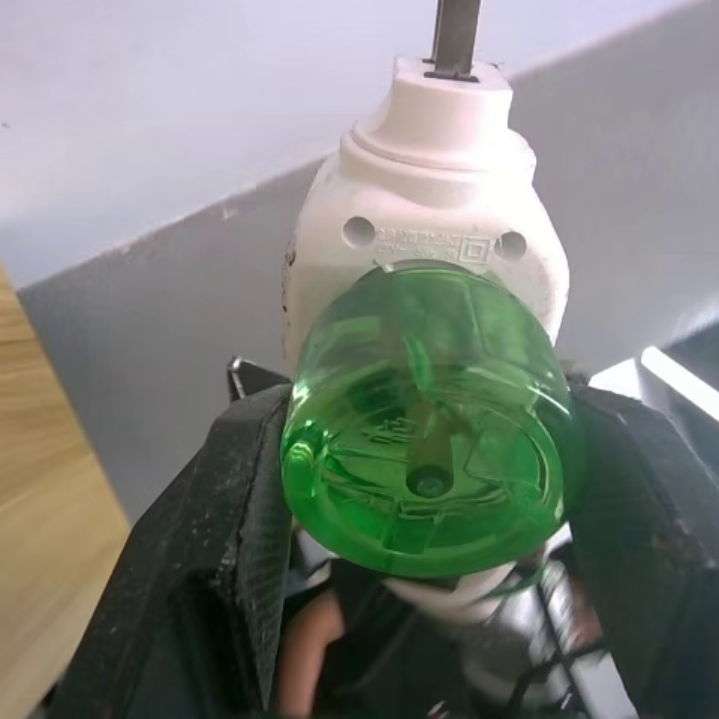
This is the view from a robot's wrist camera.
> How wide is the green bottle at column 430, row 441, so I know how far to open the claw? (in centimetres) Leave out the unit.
3.7
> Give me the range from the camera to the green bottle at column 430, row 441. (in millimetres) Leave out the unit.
77
